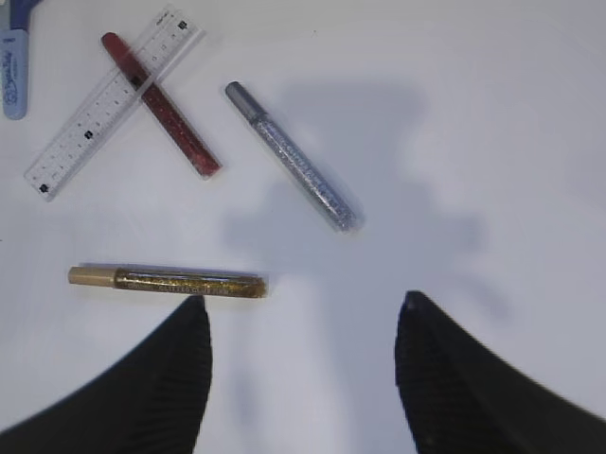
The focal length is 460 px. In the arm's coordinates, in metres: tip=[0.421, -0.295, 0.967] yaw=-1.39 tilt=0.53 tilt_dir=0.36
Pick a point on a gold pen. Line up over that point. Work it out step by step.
Gold pen: pixel (167, 281)
Where the gripper would land: (325, 274)
Offset right in the picture ~ -0.101 m
Offset up in the picture ~ -0.003 m
Picture right, in the arm's axes = (cos(yaw), sin(yaw)) = (cos(-1.39), sin(-1.39)) = (0.180, -0.984)
Picture up, in the arm's axes = (-sin(yaw), cos(yaw)) = (0.984, 0.180)
Move = offset right * picture right + offset up * picture up = -0.101 * (0.180, -0.984) + (-0.003) * (0.984, 0.180) = (-0.021, 0.099) m
Target = tip + move = (0.421, -0.295) + (-0.021, 0.099) = (0.400, -0.196) m
Distance to move = sqrt((-0.021)**2 + 0.099**2) = 0.101 m
Lined up already (within 0.02 m)? 0.101 >= 0.02, so no
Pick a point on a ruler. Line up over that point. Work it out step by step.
Ruler: pixel (114, 99)
Where the gripper would land: (325, 274)
Offset right in the picture ~ -0.146 m
Offset up in the picture ~ 0.122 m
Picture right, in the arm's axes = (cos(yaw), sin(yaw)) = (cos(-1.39), sin(-1.39)) = (0.180, -0.984)
Picture up, in the arm's axes = (-sin(yaw), cos(yaw)) = (0.984, 0.180)
Move = offset right * picture right + offset up * picture up = -0.146 * (0.180, -0.984) + 0.122 * (0.984, 0.180) = (0.094, 0.166) m
Target = tip + move = (0.421, -0.295) + (0.094, 0.166) = (0.515, -0.129) m
Distance to move = sqrt(0.094**2 + 0.166**2) = 0.191 m
Lined up already (within 0.02 m)? 0.191 >= 0.02, so no
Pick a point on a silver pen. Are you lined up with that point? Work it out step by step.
Silver pen: pixel (294, 157)
Where the gripper would land: (325, 274)
Offset right in the picture ~ -0.018 m
Offset up in the picture ~ 0.078 m
Picture right, in the arm's axes = (cos(yaw), sin(yaw)) = (cos(-1.39), sin(-1.39)) = (0.180, -0.984)
Picture up, in the arm's axes = (-sin(yaw), cos(yaw)) = (0.984, 0.180)
Move = offset right * picture right + offset up * picture up = -0.018 * (0.180, -0.984) + 0.078 * (0.984, 0.180) = (0.074, 0.032) m
Target = tip + move = (0.421, -0.295) + (0.074, 0.032) = (0.495, -0.263) m
Distance to move = sqrt(0.074**2 + 0.032**2) = 0.081 m
Lined up (within 0.02 m)? 0.081 >= 0.02, so no
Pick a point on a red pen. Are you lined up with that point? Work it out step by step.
Red pen: pixel (161, 105)
Where the gripper would land: (325, 274)
Offset right in the picture ~ -0.111 m
Offset up in the picture ~ 0.116 m
Picture right, in the arm's axes = (cos(yaw), sin(yaw)) = (cos(-1.39), sin(-1.39)) = (0.180, -0.984)
Picture up, in the arm's axes = (-sin(yaw), cos(yaw)) = (0.984, 0.180)
Move = offset right * picture right + offset up * picture up = -0.111 * (0.180, -0.984) + 0.116 * (0.984, 0.180) = (0.094, 0.130) m
Target = tip + move = (0.421, -0.295) + (0.094, 0.130) = (0.515, -0.165) m
Distance to move = sqrt(0.094**2 + 0.130**2) = 0.160 m
Lined up (within 0.02 m)? 0.160 >= 0.02, so no
